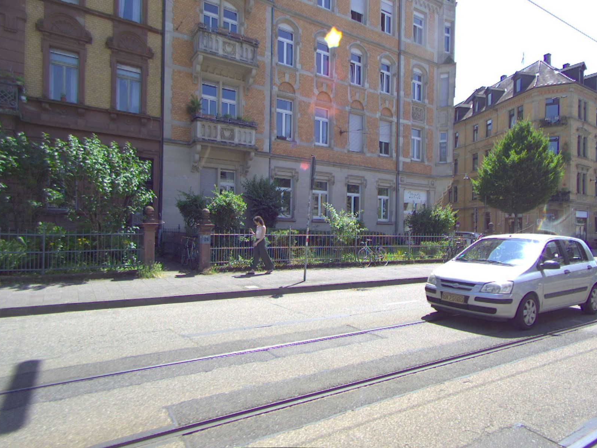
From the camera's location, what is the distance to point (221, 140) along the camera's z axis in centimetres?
1648

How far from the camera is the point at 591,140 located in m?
40.7

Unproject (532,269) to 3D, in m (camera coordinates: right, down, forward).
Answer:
(3.98, 0.74, 6.42)

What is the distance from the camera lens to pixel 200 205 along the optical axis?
13.5 metres

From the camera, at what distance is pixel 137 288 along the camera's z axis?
794cm

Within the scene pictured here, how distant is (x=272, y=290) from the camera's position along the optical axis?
9.08m

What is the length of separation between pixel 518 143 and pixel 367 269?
66.0 feet

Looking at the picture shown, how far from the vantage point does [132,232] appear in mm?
11884

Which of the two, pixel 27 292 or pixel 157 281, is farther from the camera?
pixel 157 281

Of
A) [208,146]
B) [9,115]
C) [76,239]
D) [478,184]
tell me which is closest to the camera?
[76,239]

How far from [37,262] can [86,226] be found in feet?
7.59

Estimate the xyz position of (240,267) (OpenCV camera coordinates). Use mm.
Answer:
(-1820, 1311, 11443)

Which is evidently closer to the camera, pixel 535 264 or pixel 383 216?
pixel 535 264

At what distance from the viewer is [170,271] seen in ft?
33.3

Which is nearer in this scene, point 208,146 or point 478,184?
point 208,146

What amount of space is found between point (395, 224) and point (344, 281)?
47.5 feet

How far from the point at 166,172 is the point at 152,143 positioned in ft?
4.38

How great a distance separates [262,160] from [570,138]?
34.7 m

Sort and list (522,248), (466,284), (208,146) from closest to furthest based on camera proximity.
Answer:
(466,284)
(522,248)
(208,146)

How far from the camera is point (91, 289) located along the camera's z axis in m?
7.53

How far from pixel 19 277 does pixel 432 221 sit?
18590mm

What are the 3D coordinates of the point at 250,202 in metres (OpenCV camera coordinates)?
(-2.30, -1.00, 17.60)

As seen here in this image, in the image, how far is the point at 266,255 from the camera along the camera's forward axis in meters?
11.5
